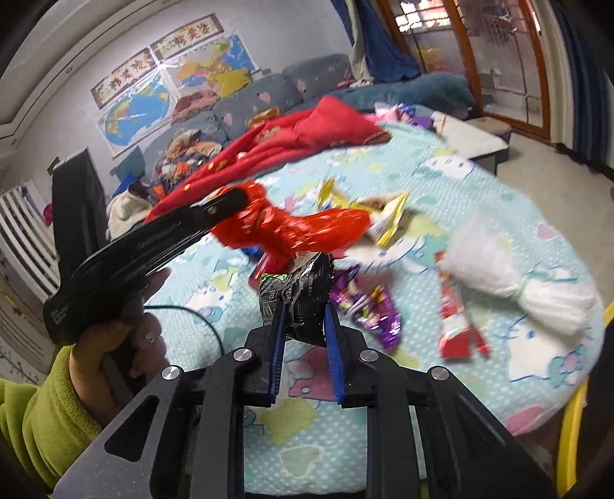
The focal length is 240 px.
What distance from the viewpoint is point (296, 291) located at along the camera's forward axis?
12.2 cm

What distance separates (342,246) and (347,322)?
6.4 centimetres

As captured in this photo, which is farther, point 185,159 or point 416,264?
point 185,159

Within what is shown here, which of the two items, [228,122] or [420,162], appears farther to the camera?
[228,122]

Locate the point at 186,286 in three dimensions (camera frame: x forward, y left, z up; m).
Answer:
(0.335, 0.186, -0.054)

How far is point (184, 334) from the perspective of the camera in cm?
25.8

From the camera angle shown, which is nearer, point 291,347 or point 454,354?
point 454,354

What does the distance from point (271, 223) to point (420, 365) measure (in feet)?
0.52

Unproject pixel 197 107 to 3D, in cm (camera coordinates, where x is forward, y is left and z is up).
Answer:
(202.5, 117.5, 158.0)

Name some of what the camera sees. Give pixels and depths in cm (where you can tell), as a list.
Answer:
- red wrapper (457,330): 13.2 cm
- white foam net sleeve (510,276)
- black-and-green snack packet (299,298): 11.8 cm
- purple foil wrapper (368,307): 17.6 cm

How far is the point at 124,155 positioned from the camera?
6.579 feet

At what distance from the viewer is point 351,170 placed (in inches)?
15.31

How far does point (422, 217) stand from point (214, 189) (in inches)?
19.33

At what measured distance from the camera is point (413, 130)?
41.0cm

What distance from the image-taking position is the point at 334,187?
28.5 cm

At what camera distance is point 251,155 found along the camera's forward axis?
0.56 m

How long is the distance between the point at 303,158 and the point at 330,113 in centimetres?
12.5

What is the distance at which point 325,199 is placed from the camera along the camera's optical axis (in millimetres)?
299
